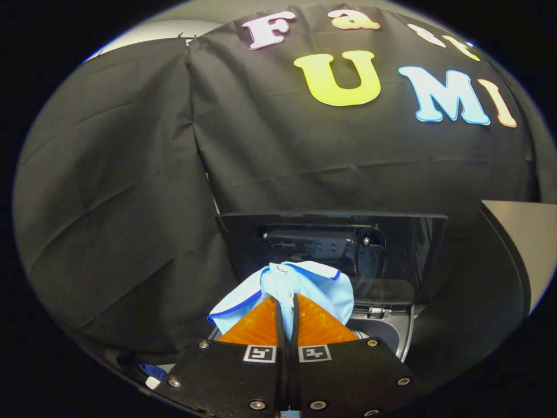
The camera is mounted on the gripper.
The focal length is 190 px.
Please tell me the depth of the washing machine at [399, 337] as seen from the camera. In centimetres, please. 18.8 centimetres from the camera.
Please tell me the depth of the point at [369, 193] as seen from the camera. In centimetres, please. 68.6 centimetres from the camera.
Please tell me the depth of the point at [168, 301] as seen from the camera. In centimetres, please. 59.3 centimetres from the camera.
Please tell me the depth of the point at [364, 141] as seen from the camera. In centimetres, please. 61.5 centimetres from the camera.
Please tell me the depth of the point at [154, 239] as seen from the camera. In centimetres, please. 58.2 centimetres from the camera.
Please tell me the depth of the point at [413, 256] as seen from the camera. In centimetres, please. 19.7 centimetres from the camera.
